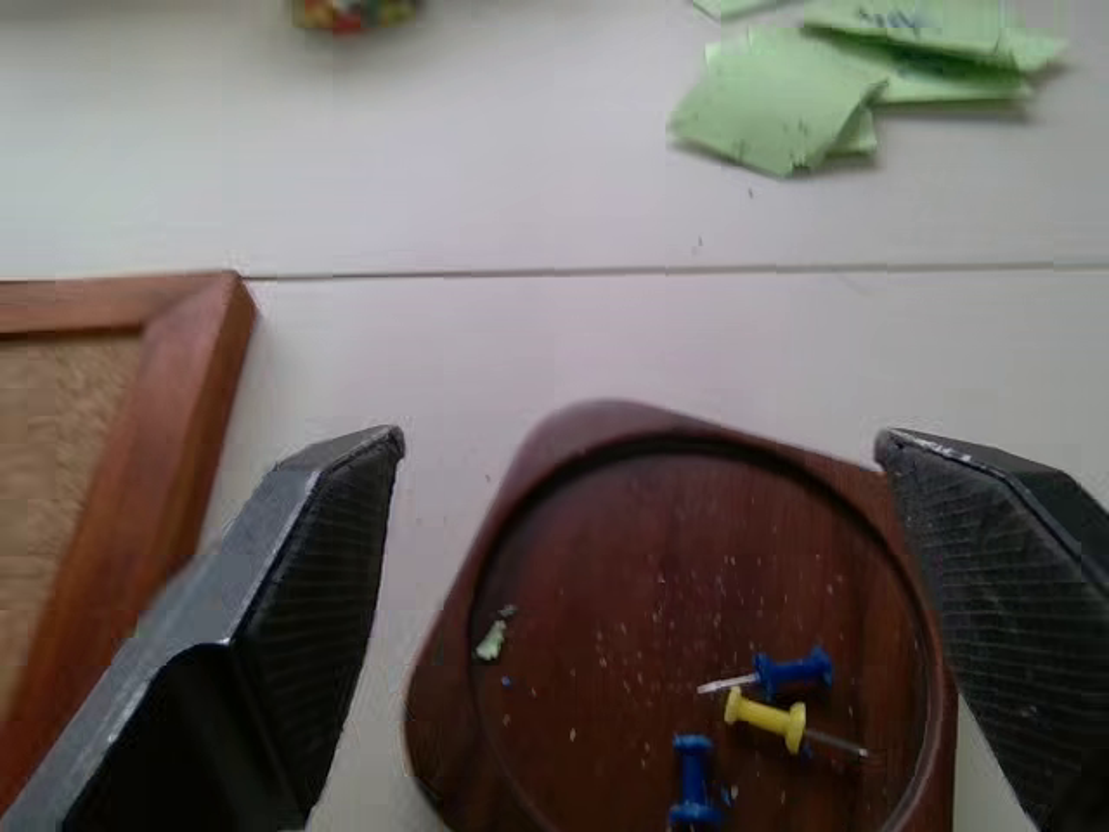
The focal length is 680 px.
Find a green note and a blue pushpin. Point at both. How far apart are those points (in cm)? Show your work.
Green note: pixel (771, 111), depth ≈ 22.3 cm
Blue pushpin: pixel (815, 668), depth ≈ 12.9 cm
Offset in the image plane ≈ 15.1 cm
Depth offset = 22.3 − 12.9 = 9.4 cm
Total distance = √(offset in the image plane² + depth offset²) = √(15.1² + 9.4²) = 17.8 cm
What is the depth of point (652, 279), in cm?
18.4
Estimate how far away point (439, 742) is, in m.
0.118
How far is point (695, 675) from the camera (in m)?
0.130
